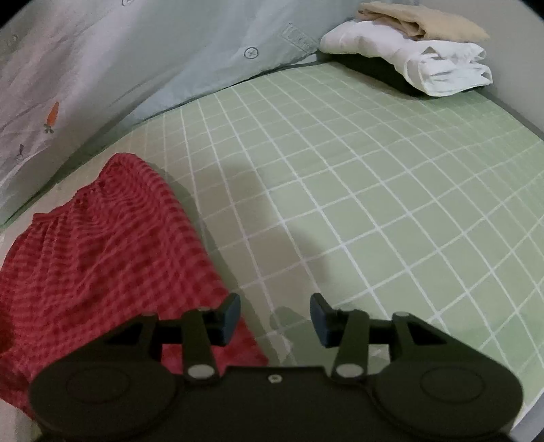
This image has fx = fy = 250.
Determine the distance from the green grid bed sheet @ [357, 211] to pixel [409, 68].
Options: 99cm | 25cm | 50cm
-> 25cm
Determine the distance from pixel [410, 42] to pixel [69, 300].
Options: 56cm | 28cm
-> 56cm
Determine the distance from pixel [71, 253] to pixel [333, 78].
Options: 52cm | 106cm
-> 52cm
Determine the distance from pixel [155, 225] to pixel [153, 125].
Options: 31cm | 19cm
-> 31cm
Checking: how far is pixel [153, 125] from my camera right now?
Options: 179cm | 366cm | 88cm | 43cm
-> 43cm
Need depth of pixel [409, 68] from the camera.
Options: 11cm | 27cm | 7cm | 17cm
-> 27cm
Can you see whether pixel [69, 300] or pixel [333, 78] is farther from the camera?
Options: pixel [69, 300] | pixel [333, 78]
-> pixel [333, 78]
